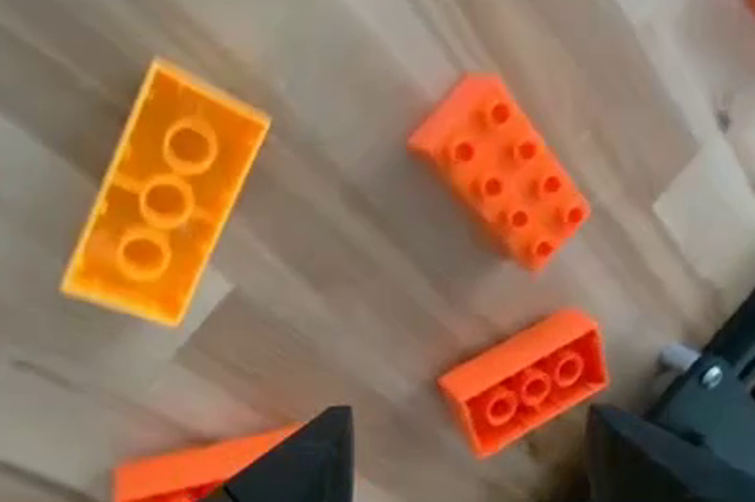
<question>Moving the orange-red block at <541, 372> only sideways to close the gap with the orange block at <196, 131>, does it go right or left?</question>
<answer>Left.</answer>
<question>If the orange block at <196, 131> and the orange-red block at <541, 372> got mixed up and traded places, where would the orange-red block at <541, 372> sit relative to the orange block at <196, 131> afterward, right or left?</question>
<answer>Left.</answer>
<question>Would a stick that only spans the distance from the camera to the orange block at <196, 131> be long enough to touch the orange-red block at <541, 372> from the camera?</question>
<answer>No.</answer>
